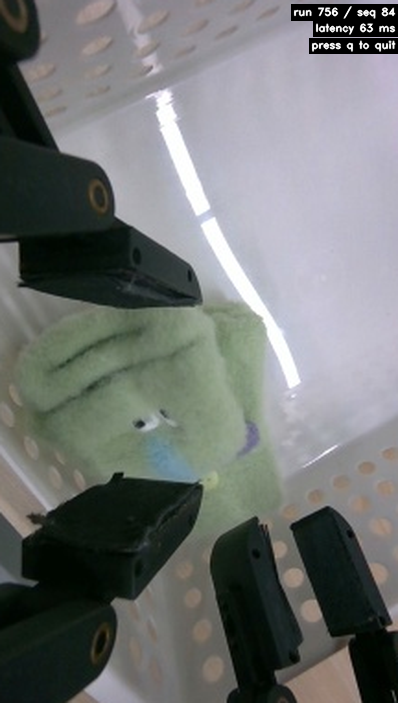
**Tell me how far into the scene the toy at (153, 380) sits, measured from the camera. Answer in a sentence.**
The distance between the lens and the toy at (153, 380) is 12.8cm.

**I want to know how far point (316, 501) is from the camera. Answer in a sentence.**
The range from the camera to point (316, 501) is 20.2cm.

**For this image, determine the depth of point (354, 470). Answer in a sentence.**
The depth of point (354, 470) is 20.8cm.

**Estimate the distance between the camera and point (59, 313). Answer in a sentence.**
The distance from the camera to point (59, 313) is 16.4cm.

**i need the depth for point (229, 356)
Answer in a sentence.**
In this image, the depth of point (229, 356) is roughly 14.6cm.

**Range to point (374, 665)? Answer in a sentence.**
Seen from the camera, point (374, 665) lies at a depth of 13.3cm.

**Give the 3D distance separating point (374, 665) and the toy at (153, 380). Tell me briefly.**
Straight-line distance, point (374, 665) to the toy at (153, 380): 12.5cm.

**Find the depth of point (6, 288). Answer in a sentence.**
In this image, the depth of point (6, 288) is roughly 15.7cm.

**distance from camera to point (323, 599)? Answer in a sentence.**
Point (323, 599) has a depth from the camera of 14.5cm.

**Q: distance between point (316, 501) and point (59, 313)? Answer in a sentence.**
The real-world distance between point (316, 501) and point (59, 313) is approximately 15.3cm.

